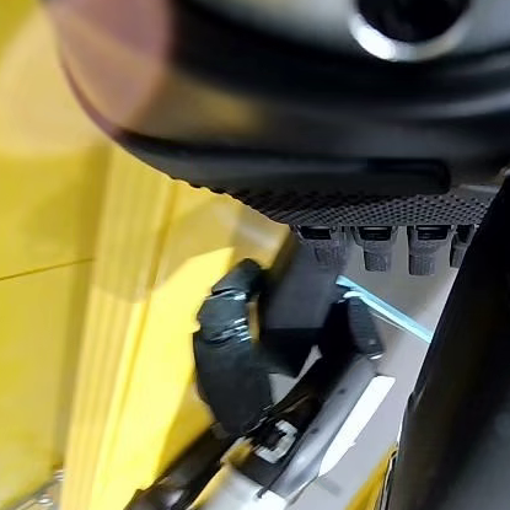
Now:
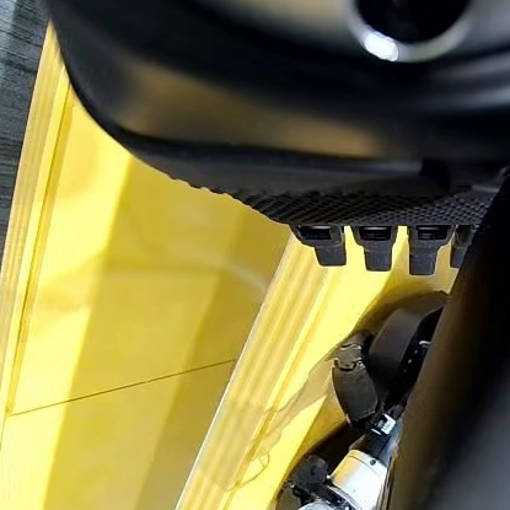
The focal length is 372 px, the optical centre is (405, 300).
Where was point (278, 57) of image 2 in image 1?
on the gripper
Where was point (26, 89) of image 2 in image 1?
out of view
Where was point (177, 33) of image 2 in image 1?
on the gripper
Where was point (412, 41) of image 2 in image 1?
on the gripper
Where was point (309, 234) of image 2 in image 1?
on the gripper
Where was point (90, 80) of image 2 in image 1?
on the gripper
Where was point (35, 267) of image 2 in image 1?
out of view
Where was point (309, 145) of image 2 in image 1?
on the gripper
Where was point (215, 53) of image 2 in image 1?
on the gripper
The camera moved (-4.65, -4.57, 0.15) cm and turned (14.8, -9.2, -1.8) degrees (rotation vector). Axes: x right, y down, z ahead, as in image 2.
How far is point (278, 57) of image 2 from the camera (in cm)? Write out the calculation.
Same point in image 1: it moves with the camera, so can't triangulate
Depth by eye ≈ 4.4 cm
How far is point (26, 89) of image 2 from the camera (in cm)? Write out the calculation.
Same point in image 1: out of view, so can't triangulate
Depth by eye ≈ 49.0 cm
